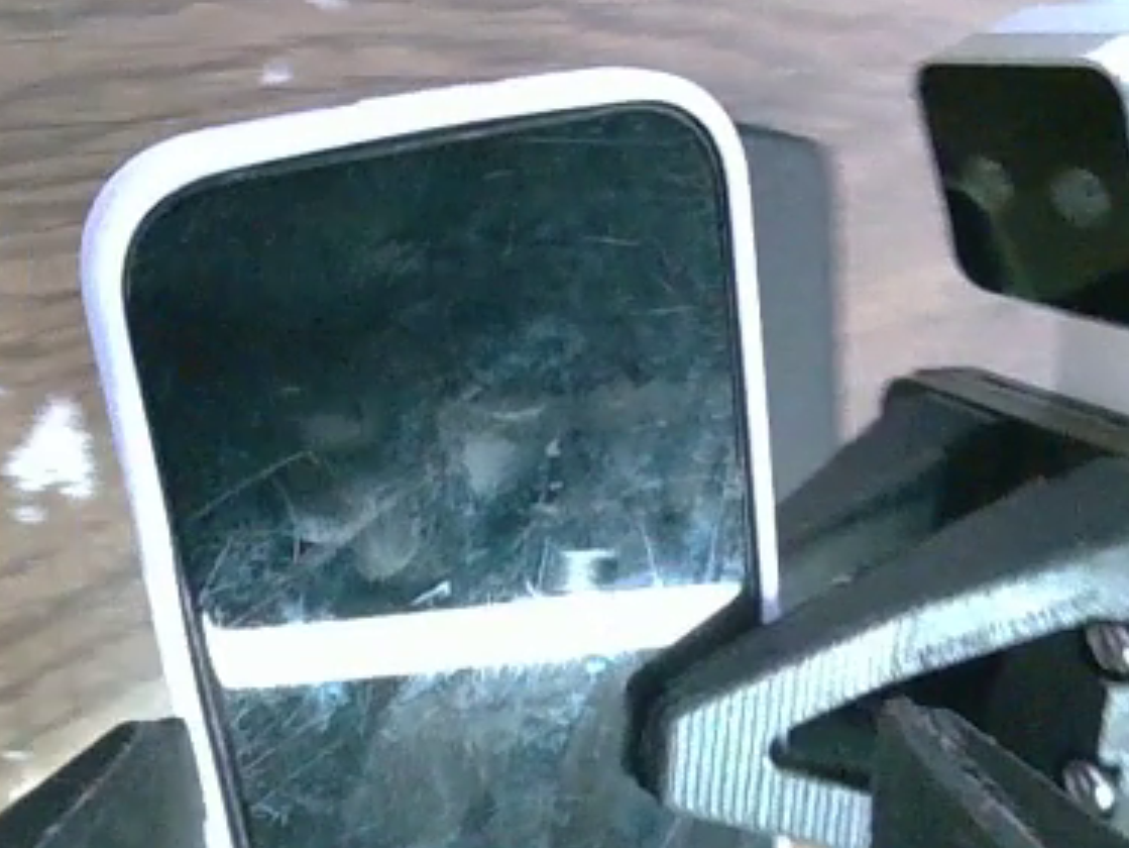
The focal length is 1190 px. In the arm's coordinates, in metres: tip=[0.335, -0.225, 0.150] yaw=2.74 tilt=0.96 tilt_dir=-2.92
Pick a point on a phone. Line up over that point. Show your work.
Phone: pixel (428, 343)
Going straight down, the gripper lands at: (183, 693)
Error right in the image ≈ 0.017 m
Error up in the image ≈ 0.037 m
Image right, in the arm's axes = (cos(yaw), sin(yaw)) = (cos(2.74), sin(2.74)) = (-0.920, 0.391)
Image up, in the arm's axes = (-sin(yaw), cos(yaw)) = (-0.391, -0.920)
Move = error right * image right + error up * image up = 0.017 * (-0.920, 0.391) + 0.037 * (-0.391, -0.920) = (-0.030, -0.027) m
Goal = tip + move = (0.335, -0.225) + (-0.030, -0.027) = (0.305, -0.252) m
Distance to move = sqrt((-0.030)^2 + (-0.027)^2) = 0.040 m
Lined up already (within 0.02 m)? 0.040 >= 0.02, so no
